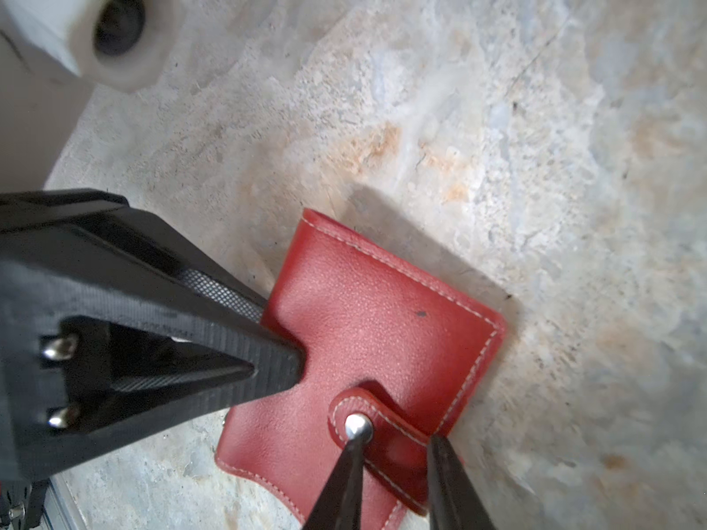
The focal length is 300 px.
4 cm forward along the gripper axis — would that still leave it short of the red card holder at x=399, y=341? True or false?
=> false
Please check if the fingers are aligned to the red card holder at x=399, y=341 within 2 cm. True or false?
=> false
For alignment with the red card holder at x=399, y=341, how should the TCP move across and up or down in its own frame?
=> 0.3 cm right, 3.0 cm up
